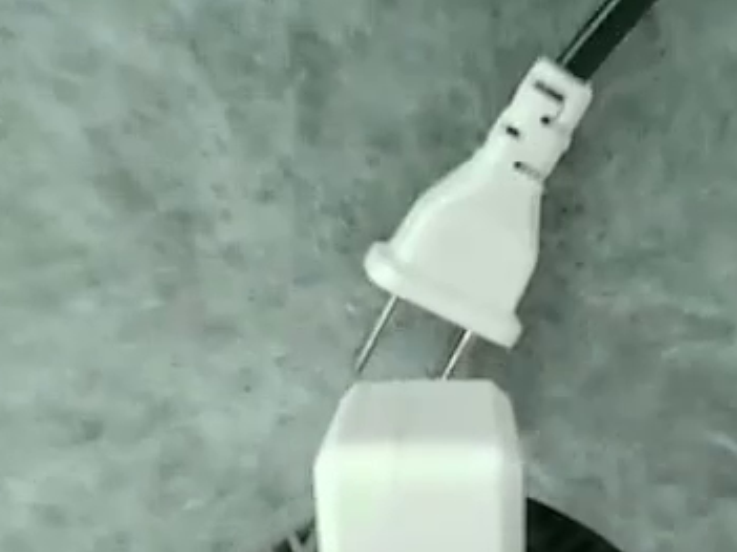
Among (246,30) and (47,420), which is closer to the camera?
(246,30)

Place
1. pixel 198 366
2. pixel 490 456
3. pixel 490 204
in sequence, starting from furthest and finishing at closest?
pixel 198 366
pixel 490 204
pixel 490 456

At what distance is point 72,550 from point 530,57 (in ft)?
0.374

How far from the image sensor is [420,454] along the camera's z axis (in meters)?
0.100

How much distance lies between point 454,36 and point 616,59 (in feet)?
0.077

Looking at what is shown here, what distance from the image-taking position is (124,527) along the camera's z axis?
0.168m

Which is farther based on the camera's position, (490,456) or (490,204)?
(490,204)

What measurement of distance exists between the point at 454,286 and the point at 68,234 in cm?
5.9

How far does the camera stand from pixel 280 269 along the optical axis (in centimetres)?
15.0

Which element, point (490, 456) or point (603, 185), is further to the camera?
point (603, 185)

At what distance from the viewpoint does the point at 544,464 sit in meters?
0.159

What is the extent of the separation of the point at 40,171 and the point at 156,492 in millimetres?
56

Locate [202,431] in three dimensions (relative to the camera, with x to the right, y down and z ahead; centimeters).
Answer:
(-2.8, 2.6, 16.0)

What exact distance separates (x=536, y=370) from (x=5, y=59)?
9.1 cm

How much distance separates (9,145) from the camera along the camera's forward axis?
0.147 meters

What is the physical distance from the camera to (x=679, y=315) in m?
0.148

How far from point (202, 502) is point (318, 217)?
0.182 feet

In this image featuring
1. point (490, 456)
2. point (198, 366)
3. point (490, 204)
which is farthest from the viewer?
point (198, 366)

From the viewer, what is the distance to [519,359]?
152 millimetres

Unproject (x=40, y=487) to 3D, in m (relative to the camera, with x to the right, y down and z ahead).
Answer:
(-0.055, 0.036, 0.166)

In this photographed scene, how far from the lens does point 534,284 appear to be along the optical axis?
0.484 feet

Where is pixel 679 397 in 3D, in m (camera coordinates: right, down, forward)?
(0.052, 0.020, 0.153)

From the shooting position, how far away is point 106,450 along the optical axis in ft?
0.533
